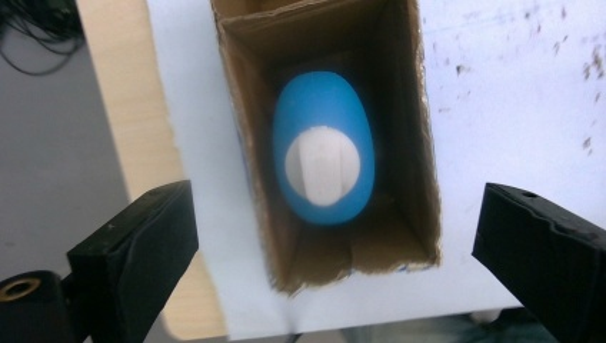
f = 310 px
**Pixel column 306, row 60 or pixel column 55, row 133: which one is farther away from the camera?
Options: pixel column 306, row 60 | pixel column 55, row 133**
pixel column 55, row 133

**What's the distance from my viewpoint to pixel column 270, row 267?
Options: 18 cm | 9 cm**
18 cm

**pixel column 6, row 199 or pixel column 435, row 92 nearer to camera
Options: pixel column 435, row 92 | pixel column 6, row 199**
pixel column 435, row 92

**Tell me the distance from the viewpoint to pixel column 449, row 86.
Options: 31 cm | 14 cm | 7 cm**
31 cm

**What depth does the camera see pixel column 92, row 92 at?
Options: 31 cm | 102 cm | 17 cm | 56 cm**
102 cm

